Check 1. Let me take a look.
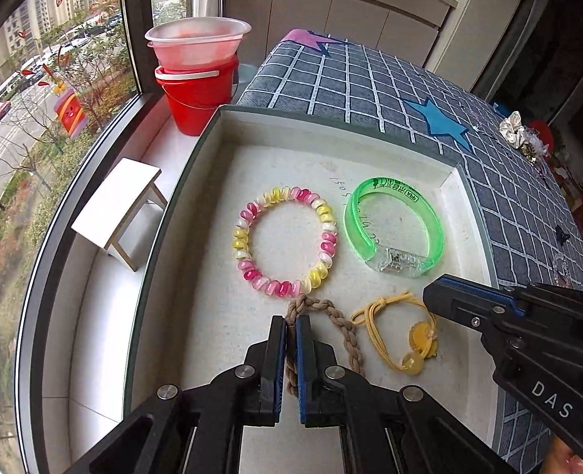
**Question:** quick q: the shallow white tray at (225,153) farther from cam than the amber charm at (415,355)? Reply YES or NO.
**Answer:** YES

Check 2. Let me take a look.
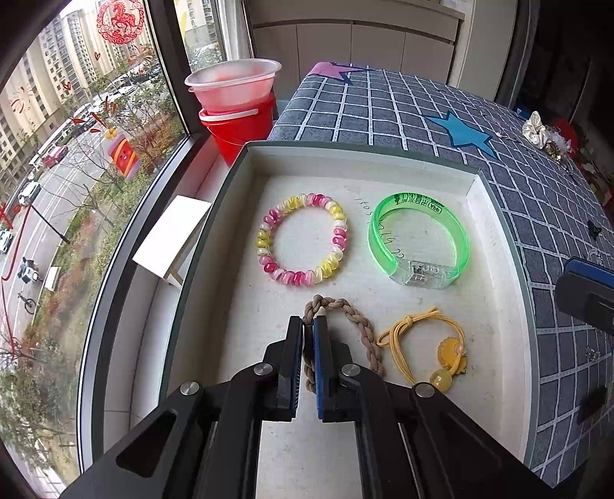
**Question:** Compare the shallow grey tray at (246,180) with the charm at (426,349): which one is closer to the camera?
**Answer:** The charm

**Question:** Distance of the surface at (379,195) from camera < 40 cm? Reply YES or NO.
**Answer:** YES

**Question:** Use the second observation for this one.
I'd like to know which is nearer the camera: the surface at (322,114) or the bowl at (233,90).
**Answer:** The surface at (322,114)

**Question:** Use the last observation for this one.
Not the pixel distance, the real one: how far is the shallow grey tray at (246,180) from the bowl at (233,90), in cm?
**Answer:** 76.6 cm

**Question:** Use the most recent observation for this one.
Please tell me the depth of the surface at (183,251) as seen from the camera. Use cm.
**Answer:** 63.4 cm

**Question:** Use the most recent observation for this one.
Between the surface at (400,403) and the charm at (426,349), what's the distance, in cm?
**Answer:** 7.2 cm

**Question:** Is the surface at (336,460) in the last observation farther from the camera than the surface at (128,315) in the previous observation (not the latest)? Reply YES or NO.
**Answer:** NO

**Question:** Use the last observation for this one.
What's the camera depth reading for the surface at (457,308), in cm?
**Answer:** 13.5 cm

